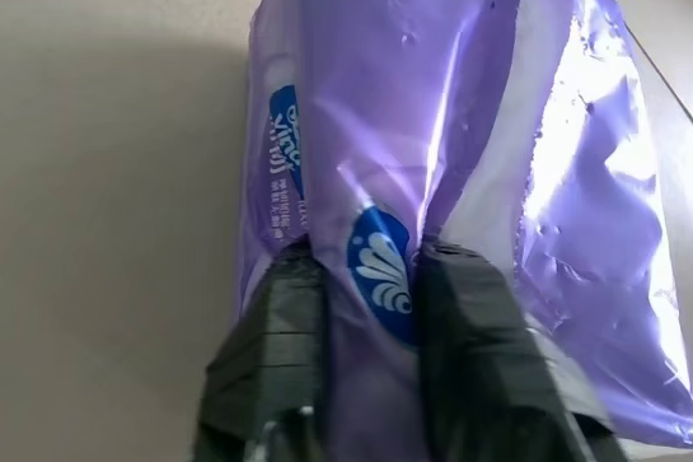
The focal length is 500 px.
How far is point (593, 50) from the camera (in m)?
0.119
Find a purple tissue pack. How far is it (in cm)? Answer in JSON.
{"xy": [445, 93], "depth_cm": 9.7}
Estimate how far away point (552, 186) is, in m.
0.106
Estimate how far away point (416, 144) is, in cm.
9.1
